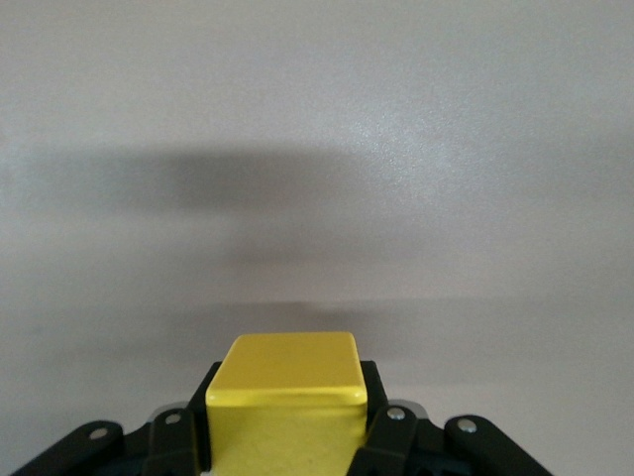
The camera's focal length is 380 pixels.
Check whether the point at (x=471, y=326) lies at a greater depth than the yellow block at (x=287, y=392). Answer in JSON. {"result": true}
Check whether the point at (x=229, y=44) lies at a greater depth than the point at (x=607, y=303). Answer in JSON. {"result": false}
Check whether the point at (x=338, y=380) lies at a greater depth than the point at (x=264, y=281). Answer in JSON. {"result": false}
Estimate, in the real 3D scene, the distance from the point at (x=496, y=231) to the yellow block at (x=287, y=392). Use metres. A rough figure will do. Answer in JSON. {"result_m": 0.14}
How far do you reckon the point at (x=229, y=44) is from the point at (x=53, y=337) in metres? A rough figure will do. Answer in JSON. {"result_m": 0.18}
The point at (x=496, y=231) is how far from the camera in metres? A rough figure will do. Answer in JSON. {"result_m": 0.20}
